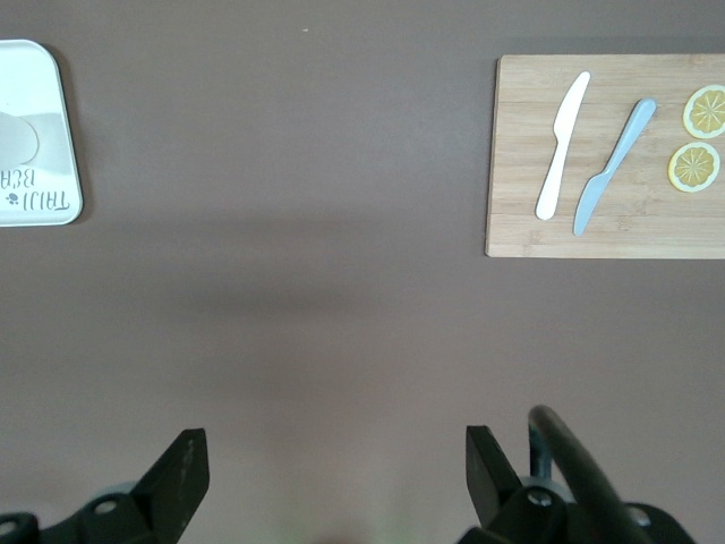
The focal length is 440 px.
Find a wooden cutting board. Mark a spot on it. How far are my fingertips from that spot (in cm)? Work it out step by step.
Where the fingertips would meet: at (336, 433), depth ≈ 16.4 cm
Wooden cutting board: at (642, 220), depth ≈ 54.2 cm
Forward = object depth − fingertip depth = 54.2 − 16.4 = 37.8 cm
Right of the fingertips ≈ 35.7 cm
Down from the fingertips ≈ -12.6 cm
Straight-line distance = √(forward² + right² + down²) = √(37.8² + 35.7² + (-12.6)²) = 53.5 cm
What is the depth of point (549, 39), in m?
0.508
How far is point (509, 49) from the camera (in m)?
0.512
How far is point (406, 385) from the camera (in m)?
0.614
